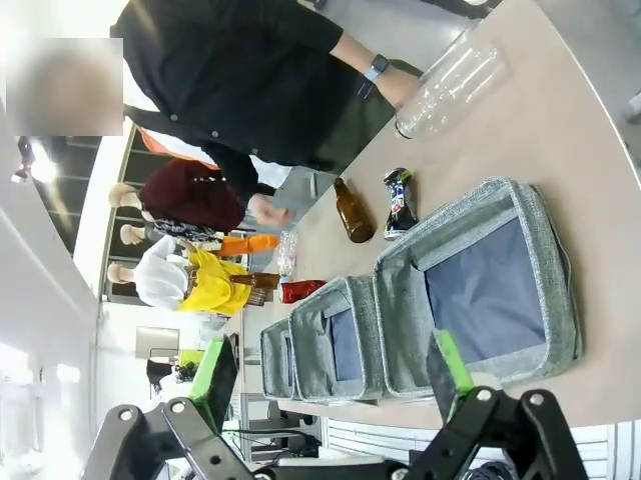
How far is the surface at (32, 320) located from the surface at (141, 273)? Answer: 61.2 inches.
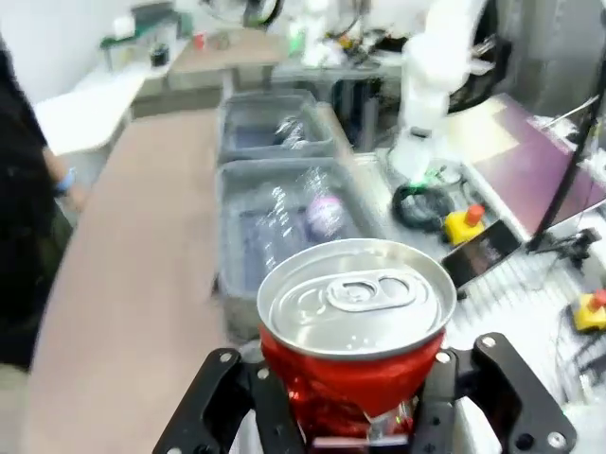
How far is the can @ (356, 332) located from the surface at (59, 379)? Answer: 18.8 inches.
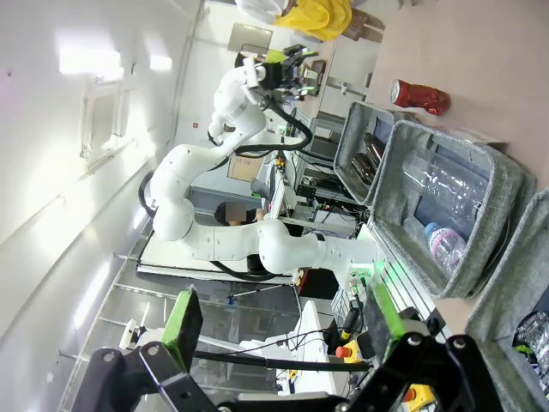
How far is the bench @ (485, 64) located from the surface at (135, 177)? Answer: 172.3 inches.
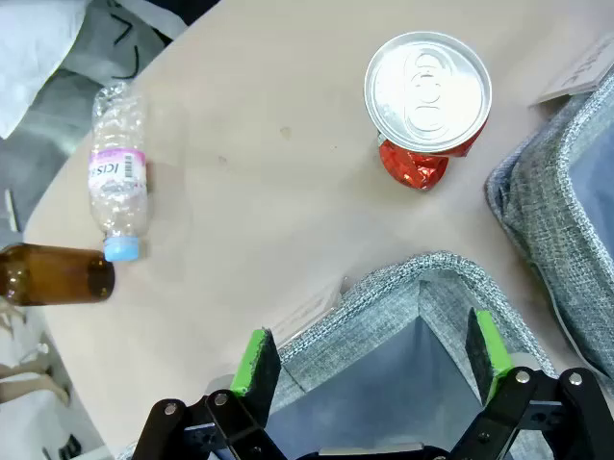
How far is the surface at (407, 68) located from the surface at (589, 237)? Answer: 4.1 inches.
